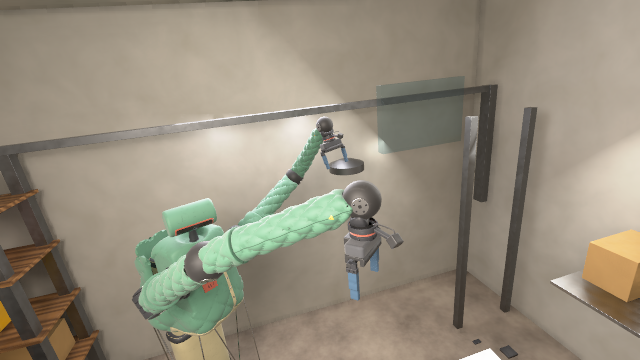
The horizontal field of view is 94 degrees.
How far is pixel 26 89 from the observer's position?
5.984ft

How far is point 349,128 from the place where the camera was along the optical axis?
97.47 inches

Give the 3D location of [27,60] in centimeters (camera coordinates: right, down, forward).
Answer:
(-175.6, -71.7, 178.6)

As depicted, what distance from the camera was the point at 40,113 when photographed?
1.877 metres

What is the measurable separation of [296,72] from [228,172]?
921 millimetres

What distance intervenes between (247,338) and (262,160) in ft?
5.328

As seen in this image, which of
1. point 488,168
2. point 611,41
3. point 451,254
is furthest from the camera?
point 451,254

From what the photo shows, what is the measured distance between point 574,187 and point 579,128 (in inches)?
15.72

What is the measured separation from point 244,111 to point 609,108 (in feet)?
7.596

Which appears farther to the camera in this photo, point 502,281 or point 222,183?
point 502,281

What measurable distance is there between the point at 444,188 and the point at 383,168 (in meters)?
0.727

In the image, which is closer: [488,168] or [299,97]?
[299,97]

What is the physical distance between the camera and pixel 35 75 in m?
1.817

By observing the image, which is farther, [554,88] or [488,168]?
[488,168]

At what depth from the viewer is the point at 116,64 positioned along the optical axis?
191.2 cm

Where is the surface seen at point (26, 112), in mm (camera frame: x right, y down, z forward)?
(-1831, -421, 1856)

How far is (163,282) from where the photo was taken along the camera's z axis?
95.9 centimetres

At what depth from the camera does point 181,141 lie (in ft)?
7.052

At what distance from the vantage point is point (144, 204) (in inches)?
86.76

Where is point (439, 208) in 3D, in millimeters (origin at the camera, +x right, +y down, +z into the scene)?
(1199, 286, 2984)

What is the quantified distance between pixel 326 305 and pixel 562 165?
7.484ft

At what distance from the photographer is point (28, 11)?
1.725 meters

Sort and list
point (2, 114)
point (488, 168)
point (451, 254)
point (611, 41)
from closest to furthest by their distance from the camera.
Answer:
1. point (611, 41)
2. point (2, 114)
3. point (488, 168)
4. point (451, 254)
